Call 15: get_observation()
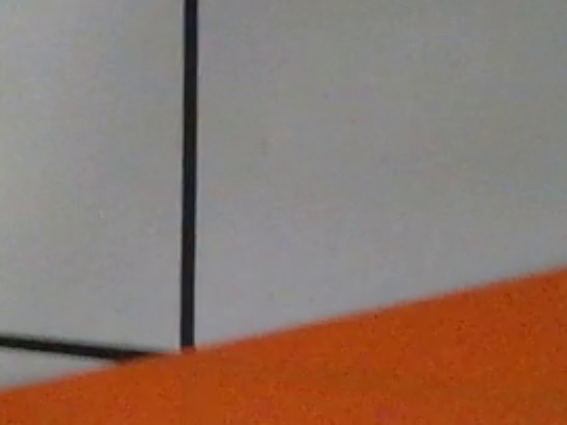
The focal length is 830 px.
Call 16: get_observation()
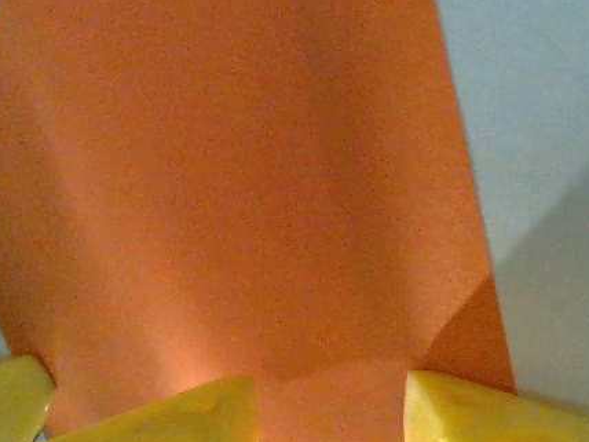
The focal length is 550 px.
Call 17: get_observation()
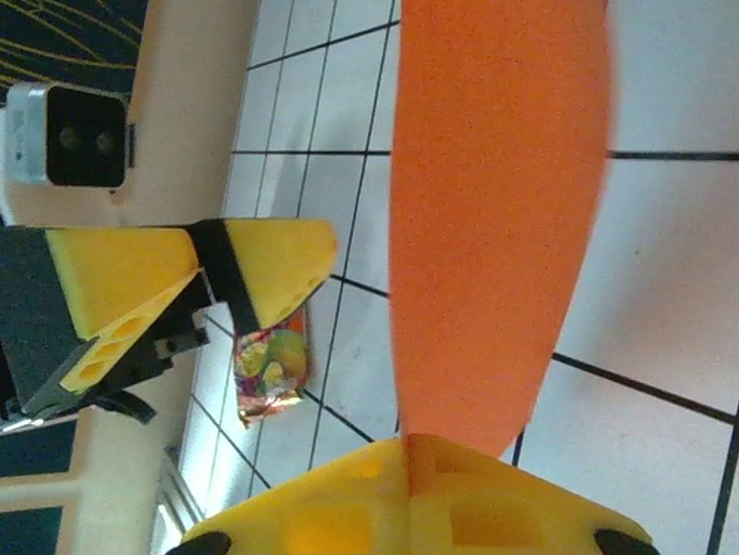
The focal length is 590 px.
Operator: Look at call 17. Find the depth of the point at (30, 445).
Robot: 28.3 inches
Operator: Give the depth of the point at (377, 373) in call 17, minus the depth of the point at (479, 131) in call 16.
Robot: 13.5 inches
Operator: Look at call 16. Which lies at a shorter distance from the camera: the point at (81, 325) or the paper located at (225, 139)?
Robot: the paper located at (225, 139)
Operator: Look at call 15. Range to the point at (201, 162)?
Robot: 6.7 inches
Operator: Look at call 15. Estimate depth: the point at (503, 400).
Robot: 5.4 inches
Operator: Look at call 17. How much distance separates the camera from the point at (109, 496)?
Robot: 30.7 inches
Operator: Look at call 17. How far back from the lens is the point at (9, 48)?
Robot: 24.9 inches
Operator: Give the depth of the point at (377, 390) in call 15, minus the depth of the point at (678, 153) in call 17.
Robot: -3.7 inches
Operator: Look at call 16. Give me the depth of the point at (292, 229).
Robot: 3.8 inches
